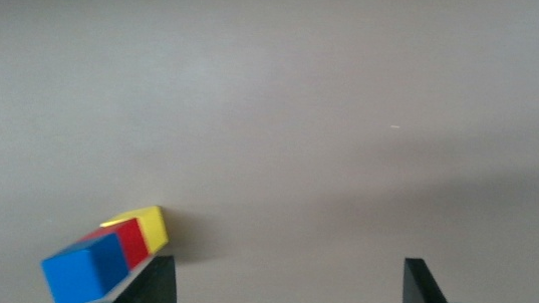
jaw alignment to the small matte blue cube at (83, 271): 21.1 centimeters left, then 10.0 centimeters down
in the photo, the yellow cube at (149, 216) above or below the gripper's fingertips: above
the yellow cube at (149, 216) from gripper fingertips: 37.9 centimeters
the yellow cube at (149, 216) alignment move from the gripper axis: 19.9 centimeters left, then 8.8 centimeters down
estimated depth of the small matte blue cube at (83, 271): 36.5 centimeters
